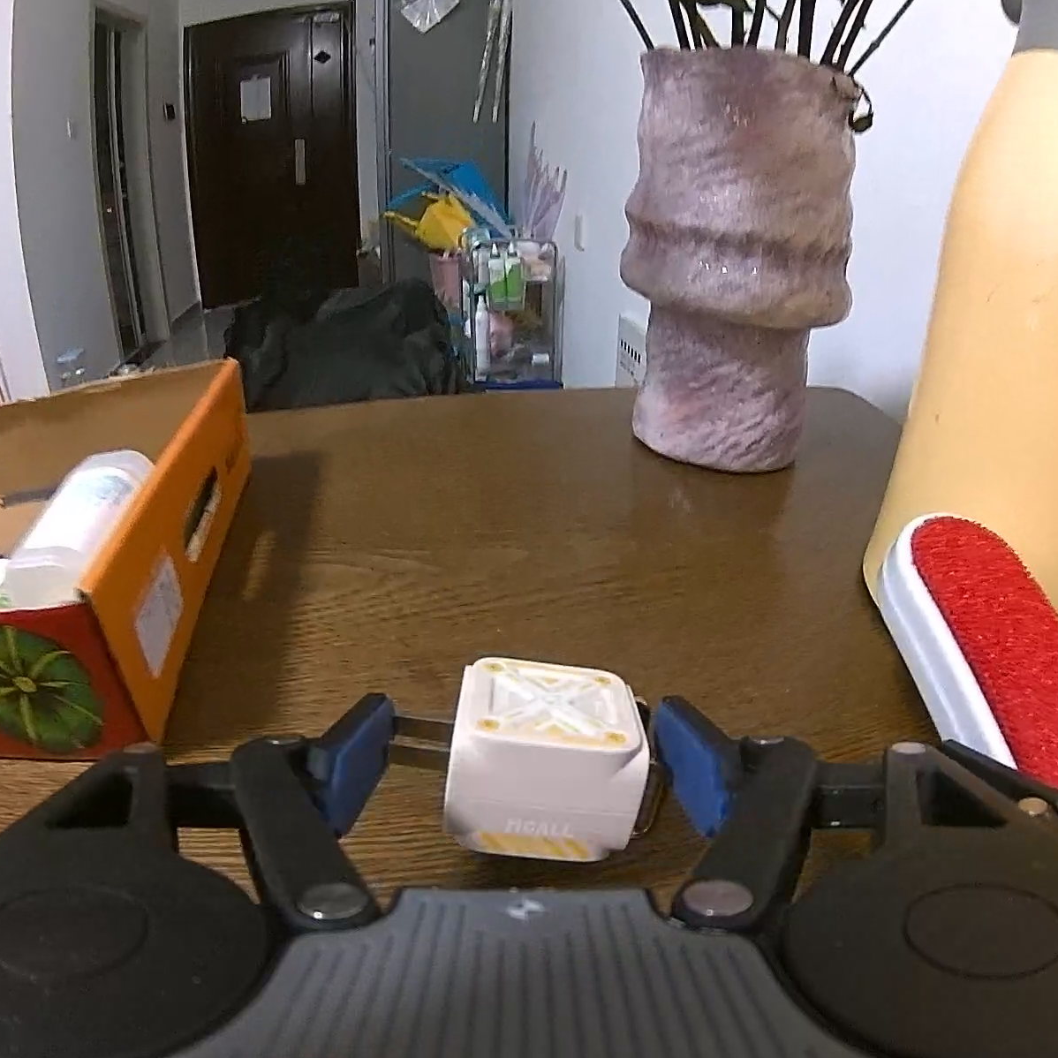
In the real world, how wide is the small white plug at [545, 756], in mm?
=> It measures about 41 mm.
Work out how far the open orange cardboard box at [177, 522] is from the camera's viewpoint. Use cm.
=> Approximately 23.3 cm.
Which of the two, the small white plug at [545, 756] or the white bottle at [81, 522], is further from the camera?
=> The white bottle is the more distant one.
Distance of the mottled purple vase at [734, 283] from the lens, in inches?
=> 12.0 in, roughly.
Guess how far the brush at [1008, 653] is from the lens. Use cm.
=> Looks like 14.7 cm.
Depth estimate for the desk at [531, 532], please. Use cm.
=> Approximately 32.5 cm.
